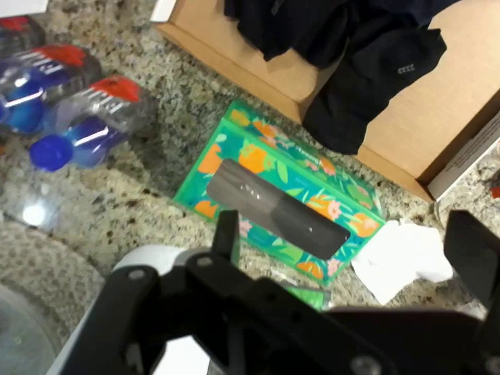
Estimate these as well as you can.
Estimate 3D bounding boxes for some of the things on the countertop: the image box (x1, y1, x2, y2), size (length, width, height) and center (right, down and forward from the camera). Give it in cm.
1. plastic water bottle: [29, 76, 150, 171], [6.7, 5.4, 18.0], [-16.0, -7.8, 42.4] cm

